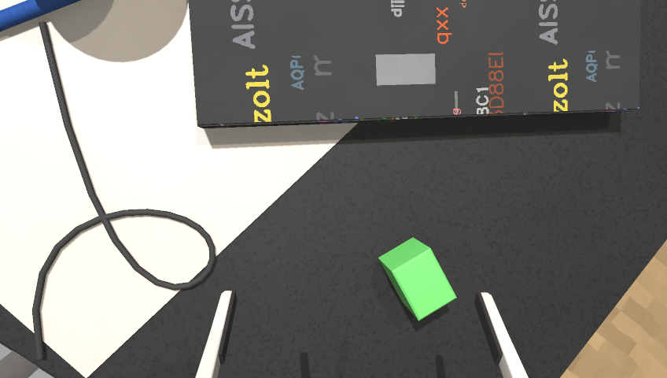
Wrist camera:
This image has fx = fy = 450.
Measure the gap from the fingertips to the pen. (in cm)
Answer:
20.7 centimetres
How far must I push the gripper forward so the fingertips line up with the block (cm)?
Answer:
7.1 centimetres
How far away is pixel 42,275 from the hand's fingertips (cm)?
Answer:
18.3 centimetres
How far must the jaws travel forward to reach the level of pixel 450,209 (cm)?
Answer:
11.6 centimetres
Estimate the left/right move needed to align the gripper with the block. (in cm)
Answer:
right by 3.7 centimetres
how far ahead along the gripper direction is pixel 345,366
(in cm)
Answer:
6.4 centimetres
